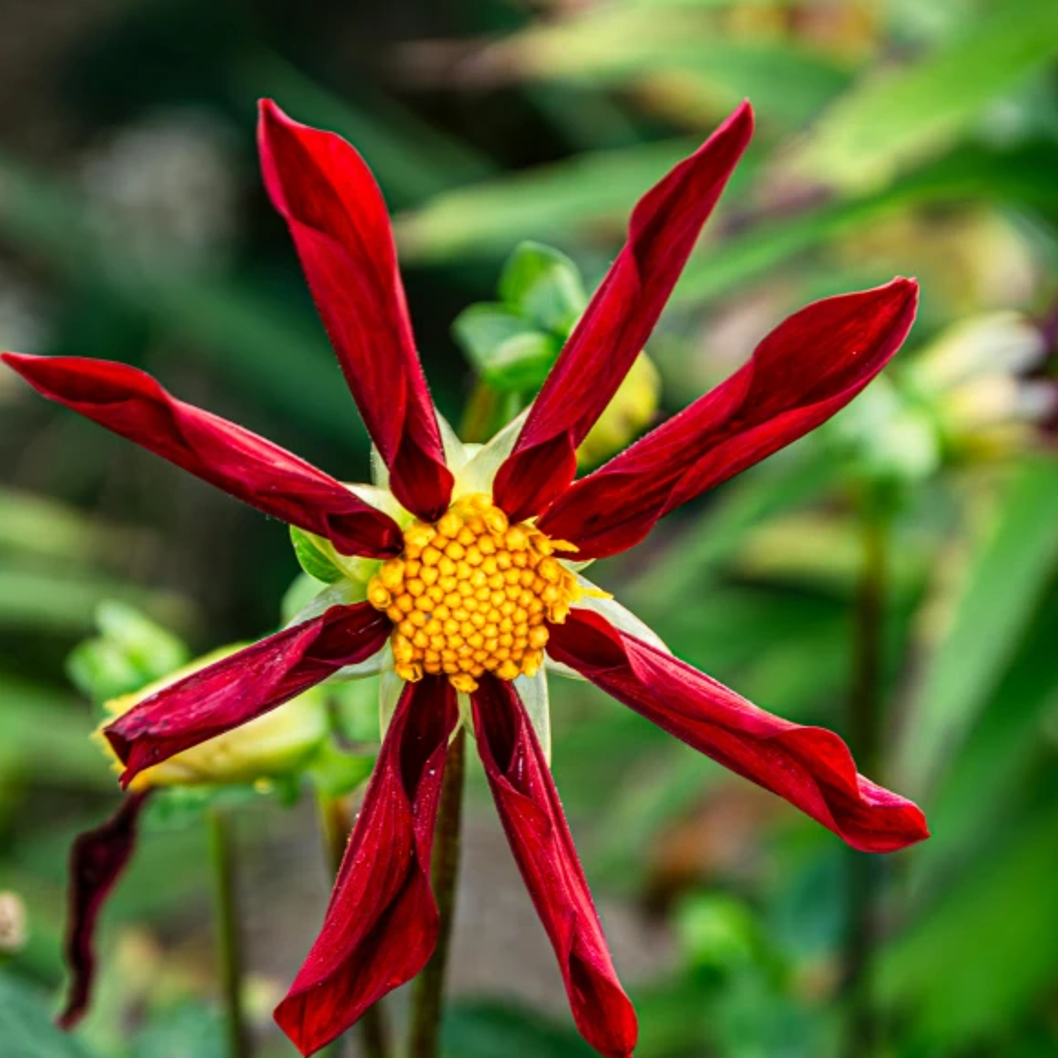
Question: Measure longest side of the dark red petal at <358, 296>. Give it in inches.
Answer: Maybe 2.0 inches.

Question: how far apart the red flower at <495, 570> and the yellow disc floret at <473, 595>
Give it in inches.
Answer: Estimated: 0.2 inches.

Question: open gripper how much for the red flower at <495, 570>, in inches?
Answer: 4.6 inches or so.

